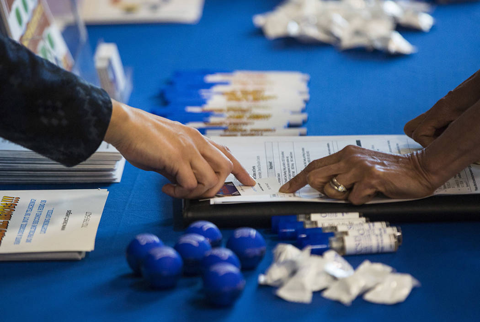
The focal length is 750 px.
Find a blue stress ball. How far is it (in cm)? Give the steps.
Pixel: (222, 284)
Edge pixels: (216, 305), (229, 263)
Apparent size = √((229 − 216)² + (305 − 263)²) = 44 px
Physical size ≈ 4.3 cm
Distance = focal length × physical size ÷ apparent size = 750 × 4.3 ÷ 44 = 73.3 cm
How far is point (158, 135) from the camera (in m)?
0.837
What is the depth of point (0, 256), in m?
0.814
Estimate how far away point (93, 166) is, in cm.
93.8
